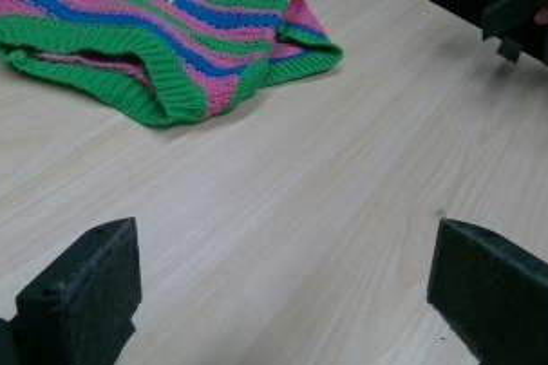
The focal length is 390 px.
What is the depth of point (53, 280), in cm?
6.6
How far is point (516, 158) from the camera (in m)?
0.270
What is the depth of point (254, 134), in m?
0.218
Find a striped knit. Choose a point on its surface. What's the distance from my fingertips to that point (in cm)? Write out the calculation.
Where the fingertips would meet: pixel (285, 243), depth ~ 11.4 cm
Striped knit: pixel (170, 58), depth ~ 20.9 cm
Forward = object depth - fingertip depth = 20.9 - 11.4 = 9.5 cm
Right of the fingertips ~ -5.3 cm
Down from the fingertips ~ -9.2 cm
Distance = sqrt(forward**2 + right**2 + down**2) = sqrt(9.5**2 + (-5.3)**2 + (-9.2)**2) = 14.2 cm
